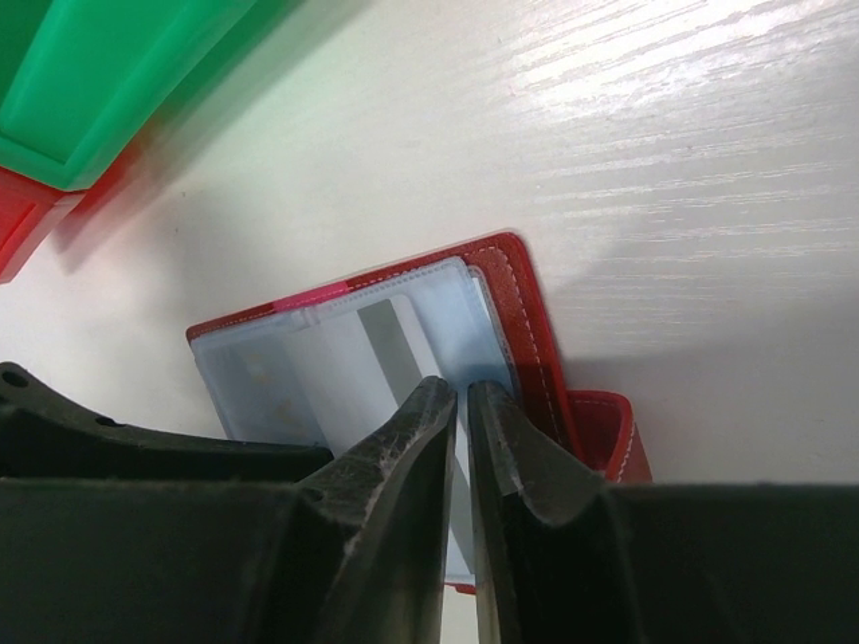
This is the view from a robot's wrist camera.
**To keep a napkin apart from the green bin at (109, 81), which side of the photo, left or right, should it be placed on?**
right

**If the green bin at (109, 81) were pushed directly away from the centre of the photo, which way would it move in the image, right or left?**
left

